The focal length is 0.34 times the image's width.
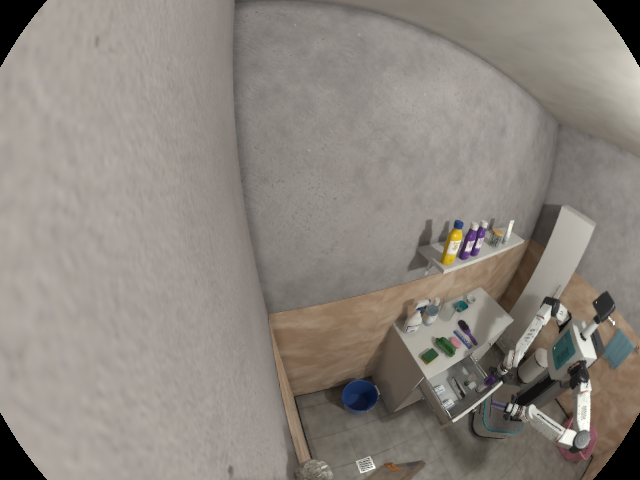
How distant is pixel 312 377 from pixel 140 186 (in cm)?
169.1

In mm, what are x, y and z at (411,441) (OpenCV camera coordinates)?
(737, 1623, 1119)

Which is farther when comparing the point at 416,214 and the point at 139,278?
the point at 416,214

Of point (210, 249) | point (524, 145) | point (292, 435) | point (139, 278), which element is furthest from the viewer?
point (524, 145)

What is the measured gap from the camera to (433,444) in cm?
104.8

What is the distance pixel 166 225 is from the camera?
11.4 cm

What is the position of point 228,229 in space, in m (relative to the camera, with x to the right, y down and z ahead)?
(-0.150, -0.017, 0.339)

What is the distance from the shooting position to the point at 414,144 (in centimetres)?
72.4

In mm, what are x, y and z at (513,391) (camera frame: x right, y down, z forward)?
(1725, 1350, 1055)

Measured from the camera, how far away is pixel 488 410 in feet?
3.30

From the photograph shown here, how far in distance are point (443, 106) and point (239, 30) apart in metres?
0.78

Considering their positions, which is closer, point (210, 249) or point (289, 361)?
point (210, 249)

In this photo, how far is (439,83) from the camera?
611 mm

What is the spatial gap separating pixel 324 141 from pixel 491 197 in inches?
41.94

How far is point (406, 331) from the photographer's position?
1.19m

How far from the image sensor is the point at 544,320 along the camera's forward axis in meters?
0.64

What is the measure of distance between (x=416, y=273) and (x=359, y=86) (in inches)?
37.08

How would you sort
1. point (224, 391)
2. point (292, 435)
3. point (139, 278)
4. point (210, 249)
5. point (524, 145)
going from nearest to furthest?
point (139, 278)
point (224, 391)
point (210, 249)
point (292, 435)
point (524, 145)

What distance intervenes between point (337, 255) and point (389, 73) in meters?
0.72

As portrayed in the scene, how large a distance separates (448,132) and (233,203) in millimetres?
863

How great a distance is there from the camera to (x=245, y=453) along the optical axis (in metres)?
0.12

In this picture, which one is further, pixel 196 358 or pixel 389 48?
pixel 389 48

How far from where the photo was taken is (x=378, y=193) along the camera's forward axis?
79.0 centimetres
